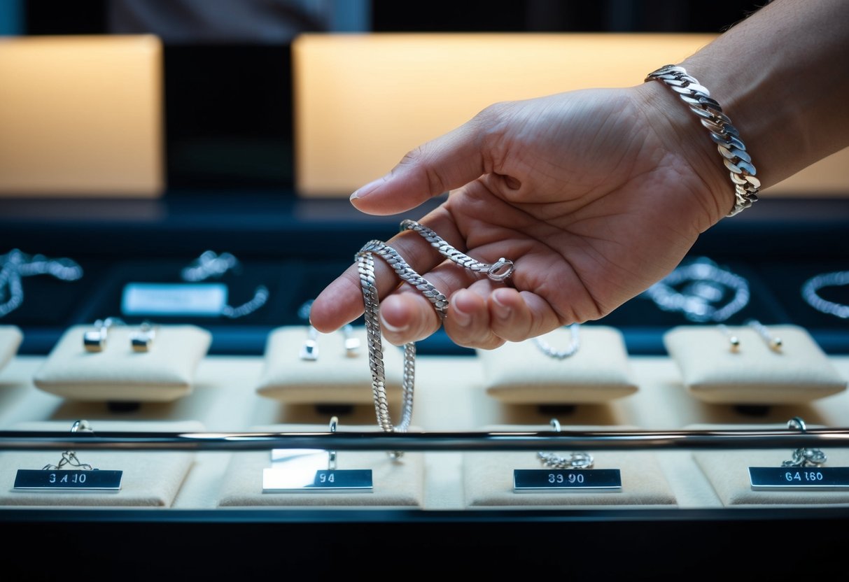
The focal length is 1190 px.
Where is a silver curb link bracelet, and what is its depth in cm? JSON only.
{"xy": [717, 132], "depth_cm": 51.5}
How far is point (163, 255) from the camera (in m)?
0.841
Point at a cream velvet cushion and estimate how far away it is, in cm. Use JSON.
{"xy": [502, 467], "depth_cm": 52.7}
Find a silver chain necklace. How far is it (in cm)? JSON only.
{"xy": [426, 292], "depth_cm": 49.4}
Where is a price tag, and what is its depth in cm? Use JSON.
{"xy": [565, 480], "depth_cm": 52.0}
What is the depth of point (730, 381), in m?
0.602
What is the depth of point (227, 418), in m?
0.600
